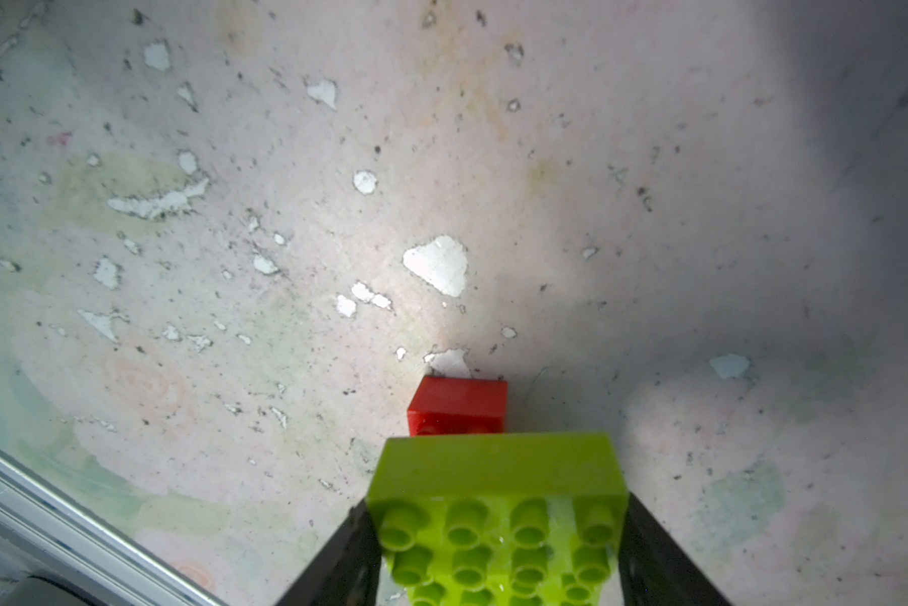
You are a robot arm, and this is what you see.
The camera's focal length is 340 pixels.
the lime-green studded plastic brick lateral displacement ... Right: 0.2 centimetres
